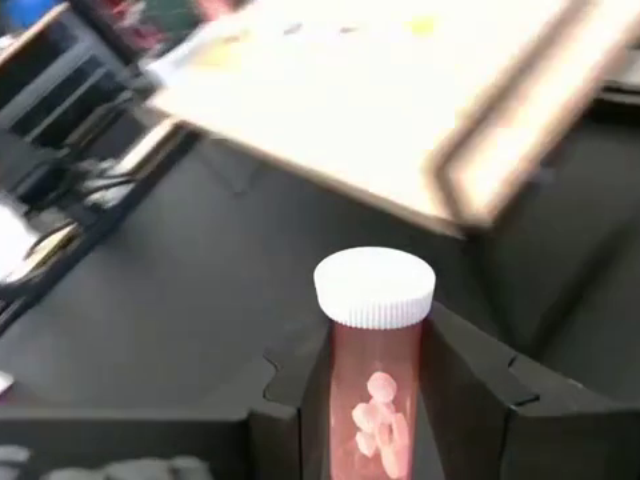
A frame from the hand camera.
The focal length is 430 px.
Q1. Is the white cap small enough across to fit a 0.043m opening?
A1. yep

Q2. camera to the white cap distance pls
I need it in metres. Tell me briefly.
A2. That's 0.091m.

